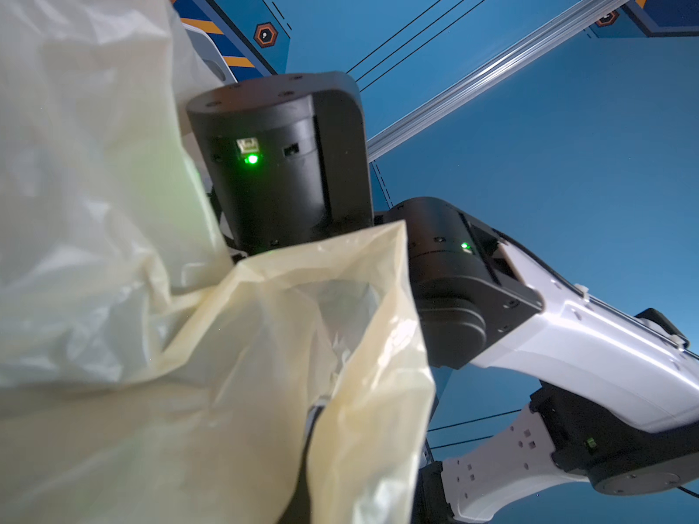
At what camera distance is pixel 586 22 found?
73.5 cm

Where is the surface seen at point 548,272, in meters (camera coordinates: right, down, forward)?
(0.121, 0.006, 0.189)

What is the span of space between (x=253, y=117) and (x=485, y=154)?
2.815ft

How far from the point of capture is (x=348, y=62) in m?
0.667

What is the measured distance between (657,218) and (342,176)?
0.844 metres

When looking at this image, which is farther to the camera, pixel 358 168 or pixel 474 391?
pixel 474 391

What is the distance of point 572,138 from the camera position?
738 mm

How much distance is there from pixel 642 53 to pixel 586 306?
86.0cm

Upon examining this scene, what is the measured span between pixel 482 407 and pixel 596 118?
2.270 ft

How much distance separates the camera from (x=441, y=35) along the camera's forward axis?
0.688 metres

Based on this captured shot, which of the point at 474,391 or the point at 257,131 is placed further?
the point at 474,391

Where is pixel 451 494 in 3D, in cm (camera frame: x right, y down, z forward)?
(13.4, 28.6, 40.2)

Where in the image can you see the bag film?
[331,363]

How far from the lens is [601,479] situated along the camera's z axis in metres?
0.249

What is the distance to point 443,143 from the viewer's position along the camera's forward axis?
866 millimetres

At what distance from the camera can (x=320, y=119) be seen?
10.0 centimetres

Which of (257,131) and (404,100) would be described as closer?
(257,131)

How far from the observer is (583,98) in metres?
0.738
